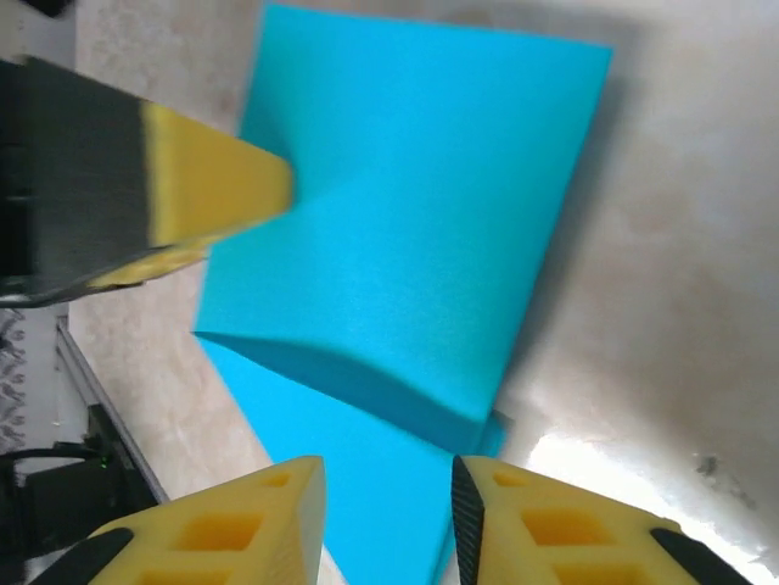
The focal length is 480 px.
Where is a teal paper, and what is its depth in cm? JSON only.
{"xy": [431, 139], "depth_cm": 11.9}
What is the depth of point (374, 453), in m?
0.134
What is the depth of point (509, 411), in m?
0.132
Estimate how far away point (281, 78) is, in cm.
13.9
